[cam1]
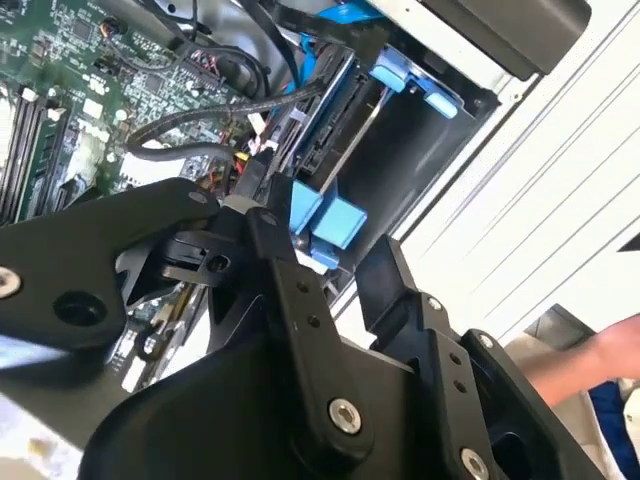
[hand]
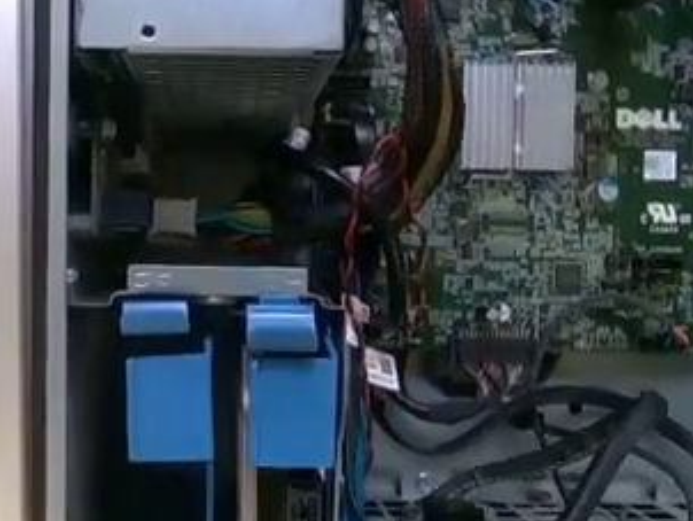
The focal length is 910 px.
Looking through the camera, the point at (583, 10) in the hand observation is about 374 mm away.
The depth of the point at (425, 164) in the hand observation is 303 mm.
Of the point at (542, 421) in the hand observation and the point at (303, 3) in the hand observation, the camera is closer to the point at (303, 3) in the hand observation.
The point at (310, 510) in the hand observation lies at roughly 220 mm from the camera.
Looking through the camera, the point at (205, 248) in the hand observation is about 277 mm away.
